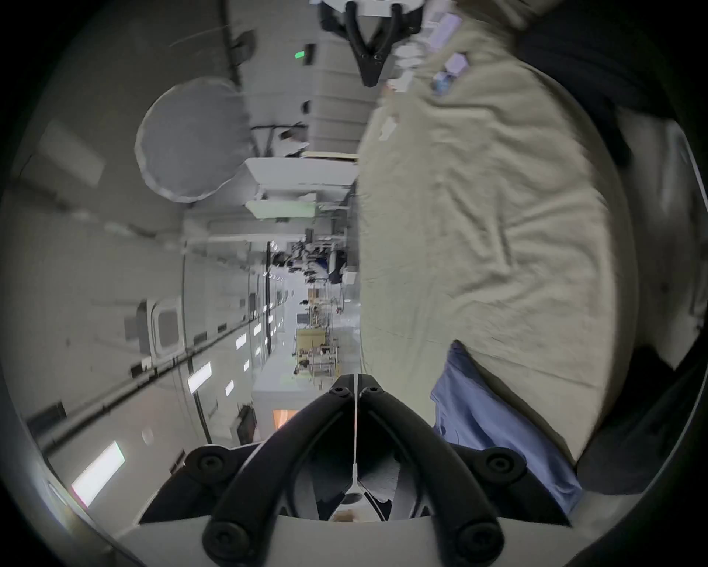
Prompt: Who's closer to the camera, the surface at (383,168) or the surface at (404,382)?
Response: Closer: the surface at (404,382)

Prompt: The surface at (438,354) is how far from the camera, in m?
Response: Maybe 0.441 meters.

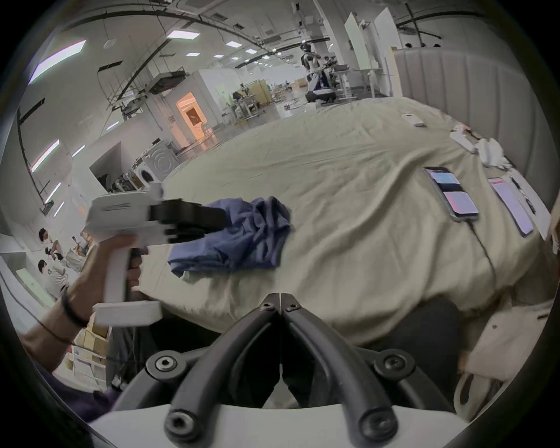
Prompt: Who's closer to the camera, the surface at (221,106) or the surface at (391,121)?
Response: Closer: the surface at (391,121)

Prompt: The surface at (409,141) is how far from the camera, in m?
Response: Maybe 0.336 meters.

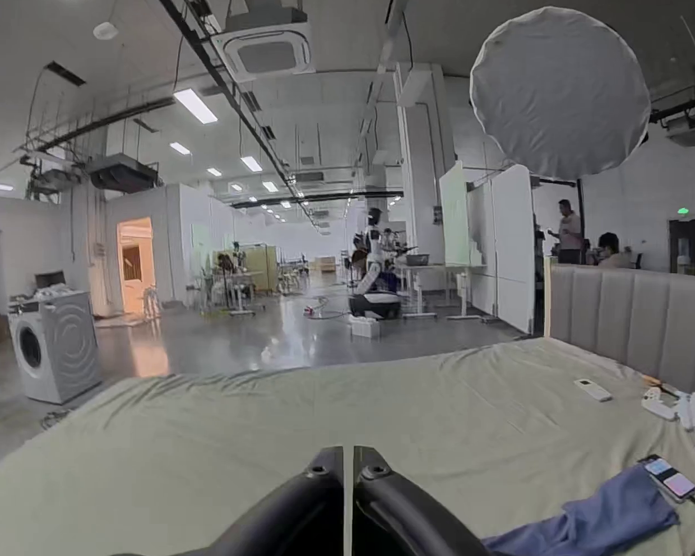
Prompt: Who's closer to the camera, the surface at (325,356) or the surface at (305,440)?
Response: Closer: the surface at (305,440)

Prompt: The surface at (464,60) is how far from the camera, in m?
Response: Maybe 5.303 meters.

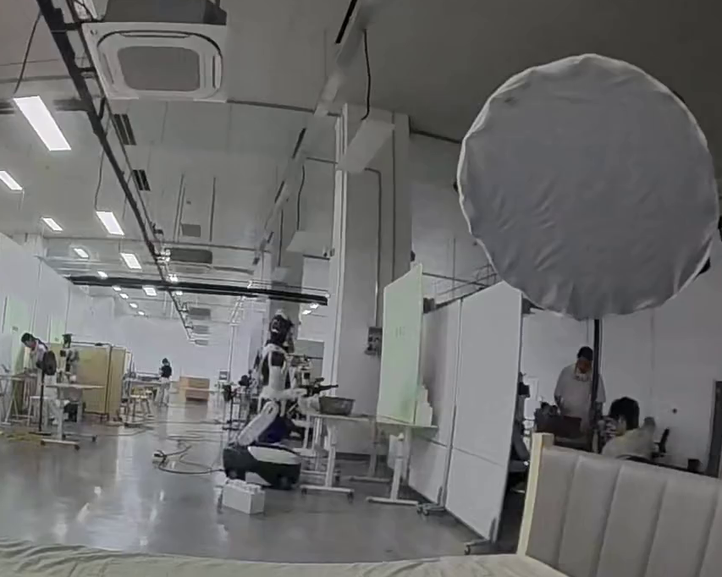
Prompt: Who's closer to the camera, the surface at (165,535) or the surface at (283,392)?
Response: Closer: the surface at (165,535)

Prompt: The surface at (180,540) is how far from the camera, in m?
Response: Maybe 2.316 meters.

